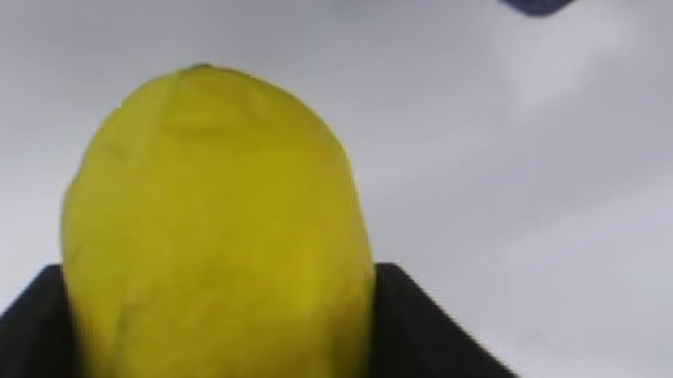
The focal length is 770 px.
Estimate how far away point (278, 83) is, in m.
0.205
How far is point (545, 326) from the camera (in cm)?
21.1
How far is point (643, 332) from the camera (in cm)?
21.3
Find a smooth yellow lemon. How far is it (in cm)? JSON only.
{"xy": [217, 247], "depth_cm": 9.7}
